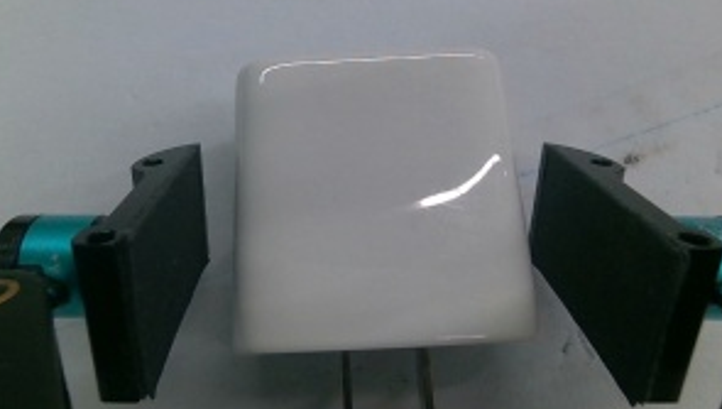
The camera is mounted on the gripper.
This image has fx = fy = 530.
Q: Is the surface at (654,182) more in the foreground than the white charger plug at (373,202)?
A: no
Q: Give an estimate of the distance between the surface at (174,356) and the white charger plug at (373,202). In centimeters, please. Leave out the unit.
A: 5.2
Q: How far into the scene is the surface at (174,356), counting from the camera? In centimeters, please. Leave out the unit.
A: 10.3
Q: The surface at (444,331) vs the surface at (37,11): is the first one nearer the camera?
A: yes
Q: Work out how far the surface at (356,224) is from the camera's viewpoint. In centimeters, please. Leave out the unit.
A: 8.2
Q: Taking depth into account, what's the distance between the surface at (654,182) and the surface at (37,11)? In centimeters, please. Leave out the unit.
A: 14.6
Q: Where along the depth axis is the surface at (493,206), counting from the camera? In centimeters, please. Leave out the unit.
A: 7.8
